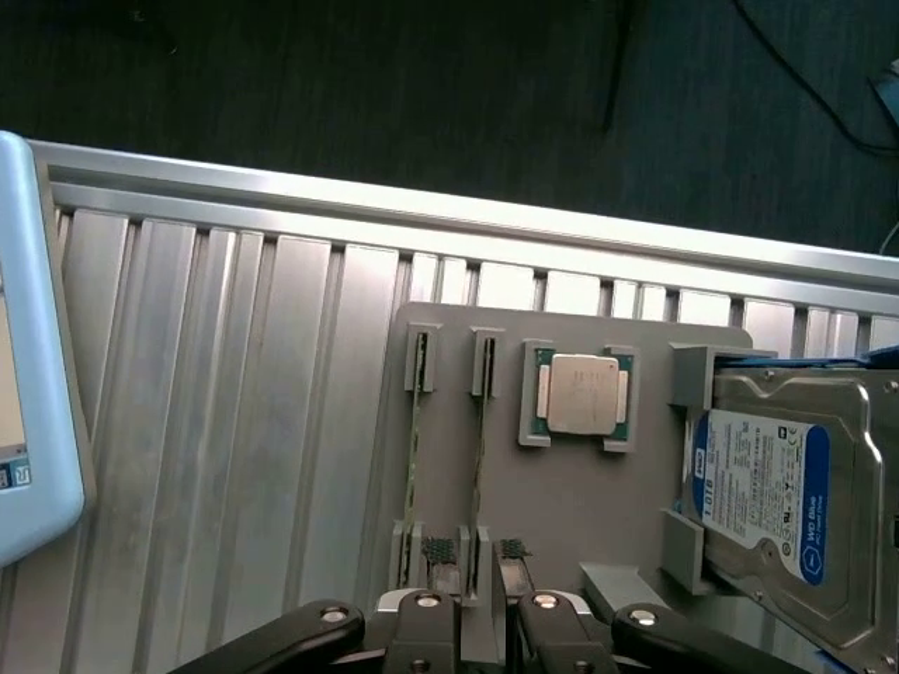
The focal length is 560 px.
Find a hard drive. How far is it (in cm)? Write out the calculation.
Pixel: (791, 471)
Opposite edges: (790, 369), (790, 624)
Apparent size = 624 − 369 = 255 px
Real size ≈ 9.9 cm
Distance from the camera = focal length × real size ÷ apparent size = 560 × 9.9 ÷ 255 = 21.7 cm
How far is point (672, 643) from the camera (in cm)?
9.4
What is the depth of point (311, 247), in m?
0.32
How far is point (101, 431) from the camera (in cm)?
31.4
